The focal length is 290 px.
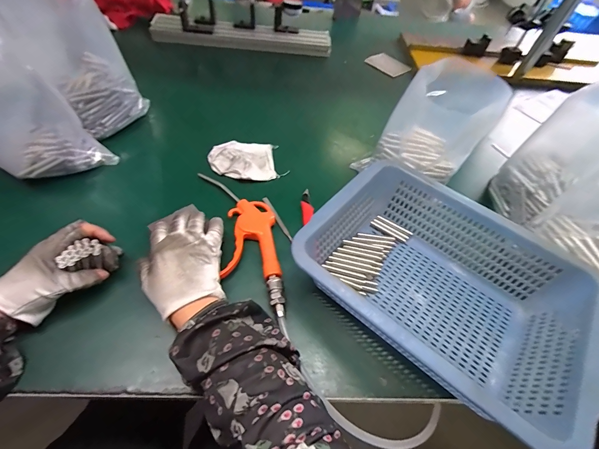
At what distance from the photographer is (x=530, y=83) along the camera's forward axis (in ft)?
2.808

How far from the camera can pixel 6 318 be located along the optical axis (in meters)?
0.309

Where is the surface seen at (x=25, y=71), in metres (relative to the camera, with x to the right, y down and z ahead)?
(-0.327, -0.182, 0.350)

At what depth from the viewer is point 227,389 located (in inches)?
10.60

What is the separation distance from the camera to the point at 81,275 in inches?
13.40

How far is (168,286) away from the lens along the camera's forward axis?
326 mm

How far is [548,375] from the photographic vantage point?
293mm

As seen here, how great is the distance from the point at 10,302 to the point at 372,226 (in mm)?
455

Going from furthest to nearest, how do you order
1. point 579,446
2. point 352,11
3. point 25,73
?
point 352,11, point 25,73, point 579,446

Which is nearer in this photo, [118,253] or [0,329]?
[0,329]

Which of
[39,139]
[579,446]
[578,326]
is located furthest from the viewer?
[39,139]

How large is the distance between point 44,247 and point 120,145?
0.309 meters

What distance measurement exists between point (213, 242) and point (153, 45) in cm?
72.3

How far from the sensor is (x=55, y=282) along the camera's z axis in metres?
0.321

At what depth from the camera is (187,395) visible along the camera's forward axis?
30.8 centimetres

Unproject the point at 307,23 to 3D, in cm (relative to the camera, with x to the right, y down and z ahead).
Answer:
(2.3, -59.3, 86.4)

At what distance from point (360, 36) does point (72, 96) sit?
972 millimetres

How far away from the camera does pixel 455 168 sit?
45.2cm

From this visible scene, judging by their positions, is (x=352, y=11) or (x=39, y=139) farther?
(x=352, y=11)

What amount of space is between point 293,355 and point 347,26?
1.160 m

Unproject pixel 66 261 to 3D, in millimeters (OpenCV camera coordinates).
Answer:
(-263, 42, 331)

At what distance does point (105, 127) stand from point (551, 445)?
721mm

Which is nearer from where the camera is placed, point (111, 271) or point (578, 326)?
point (578, 326)
